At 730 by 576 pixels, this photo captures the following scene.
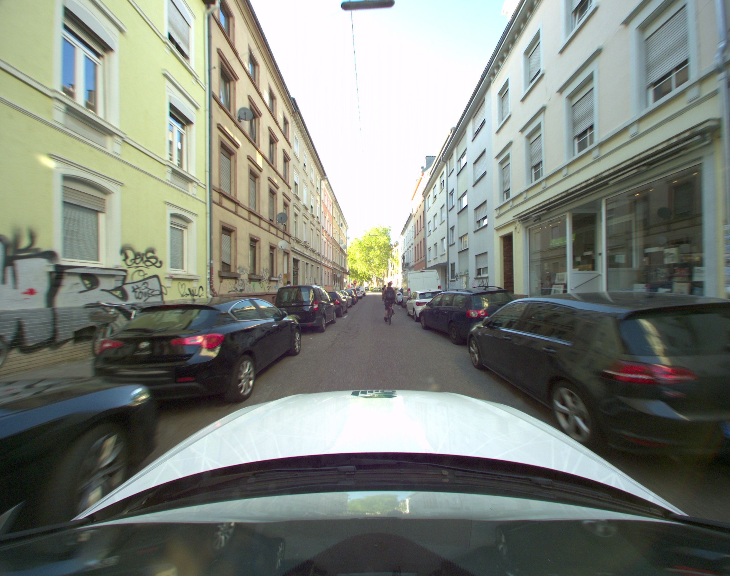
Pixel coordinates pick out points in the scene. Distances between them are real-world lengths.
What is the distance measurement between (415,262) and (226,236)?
2956 centimetres

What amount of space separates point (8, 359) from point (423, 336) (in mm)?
8524

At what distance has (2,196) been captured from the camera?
4.42 m

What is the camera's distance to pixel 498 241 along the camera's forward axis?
12.8 m

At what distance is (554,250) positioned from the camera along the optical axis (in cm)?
1121

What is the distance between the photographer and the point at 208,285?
9.79 metres

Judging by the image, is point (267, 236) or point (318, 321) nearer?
point (318, 321)

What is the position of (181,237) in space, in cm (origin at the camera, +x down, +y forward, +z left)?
(-158, 899, 622)

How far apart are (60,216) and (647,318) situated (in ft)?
29.5

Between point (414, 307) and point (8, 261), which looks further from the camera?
point (414, 307)

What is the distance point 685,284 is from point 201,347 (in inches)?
354

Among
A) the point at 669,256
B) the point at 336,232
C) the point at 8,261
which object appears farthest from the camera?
the point at 336,232

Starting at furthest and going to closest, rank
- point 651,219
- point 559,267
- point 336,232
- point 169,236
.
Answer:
point 336,232, point 651,219, point 559,267, point 169,236

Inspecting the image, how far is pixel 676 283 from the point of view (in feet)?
19.3

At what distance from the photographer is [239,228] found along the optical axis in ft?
40.3

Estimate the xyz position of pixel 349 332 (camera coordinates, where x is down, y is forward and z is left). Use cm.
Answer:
(158, 954, 72)

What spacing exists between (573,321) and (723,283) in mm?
4104

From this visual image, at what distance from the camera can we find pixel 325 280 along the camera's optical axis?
34114 millimetres

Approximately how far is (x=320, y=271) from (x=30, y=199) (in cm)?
2586

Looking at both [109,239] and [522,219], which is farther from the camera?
[522,219]

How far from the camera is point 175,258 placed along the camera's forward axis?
8726 mm

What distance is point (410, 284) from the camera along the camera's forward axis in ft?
54.1

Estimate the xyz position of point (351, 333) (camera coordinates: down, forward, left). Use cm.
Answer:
(156, 923, 64)
